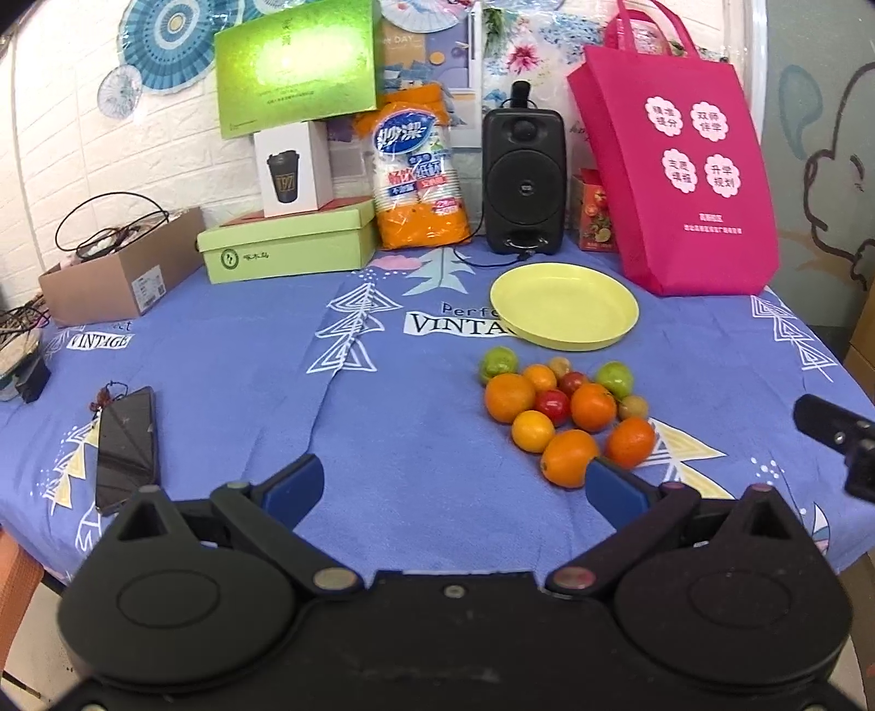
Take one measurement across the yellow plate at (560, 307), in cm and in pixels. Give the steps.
True size ~ 18.3 cm
Edges: (490, 296), (637, 317)
Size in the image = sqrt((637 - 490)**2 + (317 - 296)**2) = 148 px
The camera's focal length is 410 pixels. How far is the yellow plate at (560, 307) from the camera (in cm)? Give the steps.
Distance from the camera = focal length * true size / size in the image = 410 * 18.3 / 148 = 50.7 cm
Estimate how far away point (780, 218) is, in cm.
67.0
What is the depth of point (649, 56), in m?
0.476
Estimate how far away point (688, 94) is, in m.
0.482
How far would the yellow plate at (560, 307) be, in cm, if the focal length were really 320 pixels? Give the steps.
Distance from the camera = focal length * true size / size in the image = 320 * 18.3 / 148 = 39.6 cm
